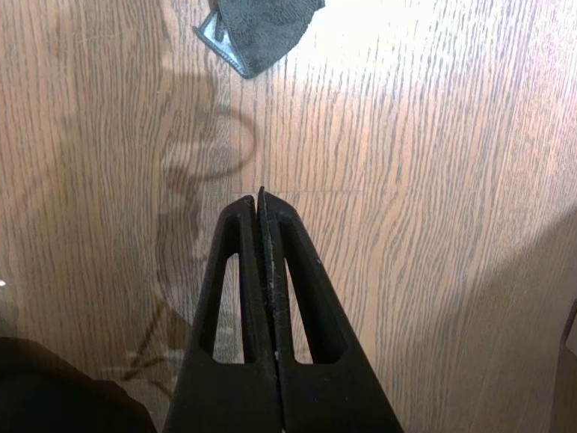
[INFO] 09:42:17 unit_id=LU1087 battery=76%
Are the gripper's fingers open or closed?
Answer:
The gripper's fingers are closed, with their tips together.
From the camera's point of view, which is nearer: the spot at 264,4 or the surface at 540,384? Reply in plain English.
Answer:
Between the spot at 264,4 and the surface at 540,384, the lens is nearest to the spot at 264,4.
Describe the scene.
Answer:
A black two-fingered gripper points over a brown surface with a streaky grain. A dark grey piece of fabric with a lighter bluish edge lies at the top, near a bright glare. Shadows fall across the surface, and a black shape fills the lower left corner.
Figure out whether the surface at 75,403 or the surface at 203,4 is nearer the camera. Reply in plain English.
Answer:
For the surface at 203,4 versus the surface at 75,403, closer to the camera is the surface at 203,4.
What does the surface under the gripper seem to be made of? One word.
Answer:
Wood
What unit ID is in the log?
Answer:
The unit ID in the log is LU1087.
